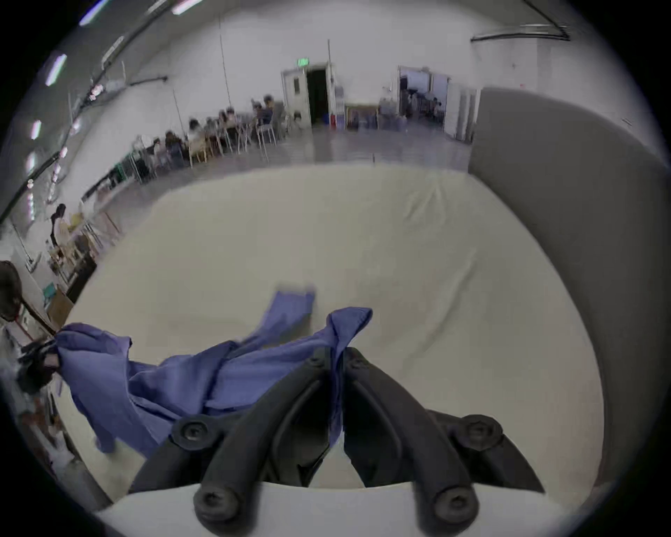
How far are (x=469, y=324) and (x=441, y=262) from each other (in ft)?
0.522

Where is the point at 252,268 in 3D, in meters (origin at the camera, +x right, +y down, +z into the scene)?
(-0.191, -0.001, 0.436)

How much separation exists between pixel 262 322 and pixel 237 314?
0.201 ft

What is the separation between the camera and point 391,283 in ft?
1.254

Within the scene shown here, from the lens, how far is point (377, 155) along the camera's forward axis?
2748 mm

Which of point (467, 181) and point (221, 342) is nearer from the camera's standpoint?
point (221, 342)

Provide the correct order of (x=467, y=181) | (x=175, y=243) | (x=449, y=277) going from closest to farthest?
(x=449, y=277) → (x=175, y=243) → (x=467, y=181)

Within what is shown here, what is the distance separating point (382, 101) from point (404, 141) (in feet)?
6.873

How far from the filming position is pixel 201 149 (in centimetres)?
359.8

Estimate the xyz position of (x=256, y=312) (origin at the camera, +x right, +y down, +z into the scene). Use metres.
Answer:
(-0.151, 0.083, 0.356)

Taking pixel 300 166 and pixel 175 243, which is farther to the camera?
pixel 300 166

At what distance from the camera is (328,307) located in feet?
1.166

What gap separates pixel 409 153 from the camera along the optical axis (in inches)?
116.43

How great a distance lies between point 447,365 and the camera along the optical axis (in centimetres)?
26.2

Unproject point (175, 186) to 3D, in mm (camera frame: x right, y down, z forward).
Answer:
(-3195, -1640, 2908)

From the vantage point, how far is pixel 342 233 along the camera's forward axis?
499mm

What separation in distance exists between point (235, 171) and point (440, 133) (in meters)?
6.351

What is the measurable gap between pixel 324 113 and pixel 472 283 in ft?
23.991

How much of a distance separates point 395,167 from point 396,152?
9.039 feet

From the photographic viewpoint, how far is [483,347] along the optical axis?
26.9cm

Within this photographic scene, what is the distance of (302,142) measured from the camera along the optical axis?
3863mm

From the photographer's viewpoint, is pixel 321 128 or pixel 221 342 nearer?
pixel 221 342

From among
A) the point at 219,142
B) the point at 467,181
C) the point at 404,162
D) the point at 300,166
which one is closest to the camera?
the point at 467,181
